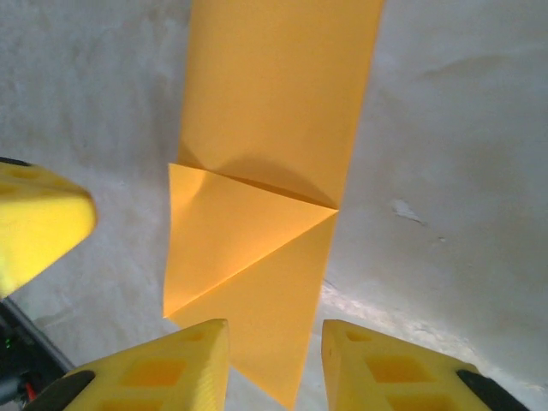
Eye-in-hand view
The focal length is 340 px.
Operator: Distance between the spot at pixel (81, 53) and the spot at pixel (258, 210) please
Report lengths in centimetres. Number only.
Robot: 19.2
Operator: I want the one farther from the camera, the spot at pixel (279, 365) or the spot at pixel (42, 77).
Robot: spot at pixel (42, 77)
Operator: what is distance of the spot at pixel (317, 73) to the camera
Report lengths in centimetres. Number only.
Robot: 13.0
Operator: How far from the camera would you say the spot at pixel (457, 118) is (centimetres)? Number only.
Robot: 10.3
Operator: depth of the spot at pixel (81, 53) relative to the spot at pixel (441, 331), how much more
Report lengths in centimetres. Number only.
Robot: 12.7
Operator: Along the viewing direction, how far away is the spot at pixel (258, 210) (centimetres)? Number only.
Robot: 15.4
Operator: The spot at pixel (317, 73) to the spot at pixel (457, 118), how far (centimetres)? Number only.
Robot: 5.4
